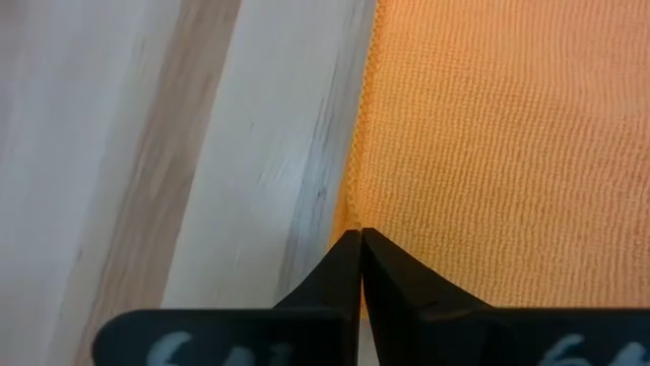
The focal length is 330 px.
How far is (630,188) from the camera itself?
11.0 cm

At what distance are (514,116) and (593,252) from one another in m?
0.053

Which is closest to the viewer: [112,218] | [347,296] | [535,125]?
[347,296]

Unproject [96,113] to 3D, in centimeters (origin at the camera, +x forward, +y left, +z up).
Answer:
(14.2, 10.1, 3.2)

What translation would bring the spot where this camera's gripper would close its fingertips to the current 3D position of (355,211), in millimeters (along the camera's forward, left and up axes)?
(11, 0, 10)

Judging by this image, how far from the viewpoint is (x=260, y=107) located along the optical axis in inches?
5.20

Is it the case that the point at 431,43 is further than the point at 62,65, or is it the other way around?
the point at 62,65

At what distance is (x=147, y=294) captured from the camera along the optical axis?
13.2 cm

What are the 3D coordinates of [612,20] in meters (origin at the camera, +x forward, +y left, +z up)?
(0.115, -0.101, 0.059)

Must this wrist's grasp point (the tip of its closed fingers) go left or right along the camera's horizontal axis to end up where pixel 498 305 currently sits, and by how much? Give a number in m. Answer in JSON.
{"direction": "right", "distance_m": 0.048}

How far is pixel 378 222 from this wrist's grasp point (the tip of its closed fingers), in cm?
1.4

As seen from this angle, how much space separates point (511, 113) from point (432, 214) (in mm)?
46

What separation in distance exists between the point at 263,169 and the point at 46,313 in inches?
4.41

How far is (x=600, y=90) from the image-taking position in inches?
4.48

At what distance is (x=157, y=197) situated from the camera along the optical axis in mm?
135

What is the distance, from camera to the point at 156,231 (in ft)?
0.440

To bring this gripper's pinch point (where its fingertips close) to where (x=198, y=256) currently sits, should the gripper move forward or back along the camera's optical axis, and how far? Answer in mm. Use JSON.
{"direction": "forward", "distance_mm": 21}

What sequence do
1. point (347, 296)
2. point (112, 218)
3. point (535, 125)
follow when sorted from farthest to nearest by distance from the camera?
point (112, 218) > point (535, 125) > point (347, 296)

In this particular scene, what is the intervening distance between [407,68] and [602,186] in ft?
0.258

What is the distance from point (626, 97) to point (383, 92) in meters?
0.083

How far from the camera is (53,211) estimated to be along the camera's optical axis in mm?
141

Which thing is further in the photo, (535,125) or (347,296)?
(535,125)

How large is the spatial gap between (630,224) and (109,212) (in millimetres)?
196

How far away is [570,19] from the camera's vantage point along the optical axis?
117 mm

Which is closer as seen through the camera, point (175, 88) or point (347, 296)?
point (347, 296)

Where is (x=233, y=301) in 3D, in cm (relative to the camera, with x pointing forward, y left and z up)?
(12.7, 3.7, -4.5)

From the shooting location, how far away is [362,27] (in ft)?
0.423
